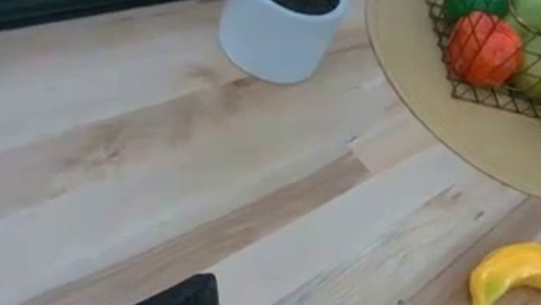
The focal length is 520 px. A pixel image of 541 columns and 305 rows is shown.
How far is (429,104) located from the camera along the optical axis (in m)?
0.513

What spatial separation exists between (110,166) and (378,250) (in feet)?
0.662

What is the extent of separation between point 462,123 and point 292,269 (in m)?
0.263

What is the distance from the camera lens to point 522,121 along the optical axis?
54.8 cm

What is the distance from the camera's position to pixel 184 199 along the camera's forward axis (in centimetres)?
37.2

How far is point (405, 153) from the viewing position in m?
0.464

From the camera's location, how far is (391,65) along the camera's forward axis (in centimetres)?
52.9

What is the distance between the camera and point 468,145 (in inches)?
19.49

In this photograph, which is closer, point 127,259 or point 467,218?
point 127,259

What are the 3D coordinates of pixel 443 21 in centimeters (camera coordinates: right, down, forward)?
(20.8, -15.8, 60.8)

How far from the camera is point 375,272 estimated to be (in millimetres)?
378

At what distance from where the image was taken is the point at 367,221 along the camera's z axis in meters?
0.405

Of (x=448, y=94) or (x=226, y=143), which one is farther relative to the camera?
(x=448, y=94)

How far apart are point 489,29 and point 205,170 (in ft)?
1.110

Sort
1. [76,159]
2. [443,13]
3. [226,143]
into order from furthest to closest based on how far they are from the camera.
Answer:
[443,13] → [226,143] → [76,159]

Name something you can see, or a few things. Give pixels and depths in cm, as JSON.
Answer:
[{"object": "yellow banana", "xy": [533, 281], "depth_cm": 39.4}, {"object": "round tan mat", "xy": [525, 154], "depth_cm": 51.6}]

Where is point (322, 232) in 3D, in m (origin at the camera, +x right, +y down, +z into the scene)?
(0.040, 0.061, 0.387)

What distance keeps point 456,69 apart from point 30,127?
1.334 ft
